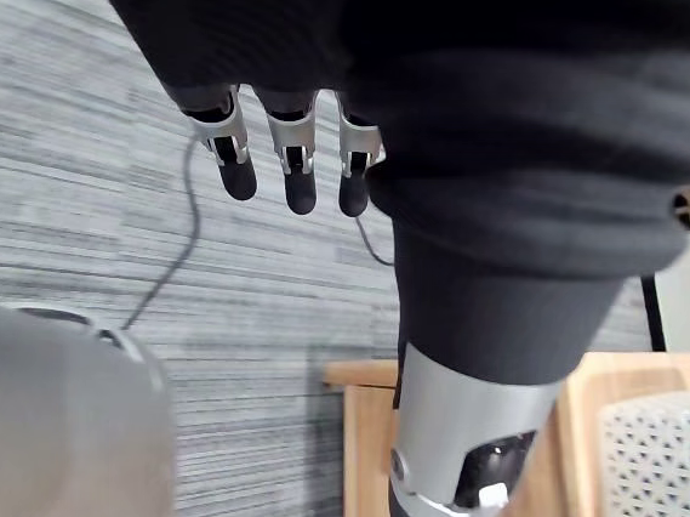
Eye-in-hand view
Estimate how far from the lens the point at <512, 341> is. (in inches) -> about 2.6 in
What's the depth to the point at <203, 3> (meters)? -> about 0.064 m
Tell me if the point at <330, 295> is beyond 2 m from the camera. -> no
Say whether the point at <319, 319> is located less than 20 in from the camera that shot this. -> no
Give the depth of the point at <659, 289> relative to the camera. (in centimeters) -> about 138.6 cm
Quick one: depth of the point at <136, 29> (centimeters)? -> about 7.6 cm
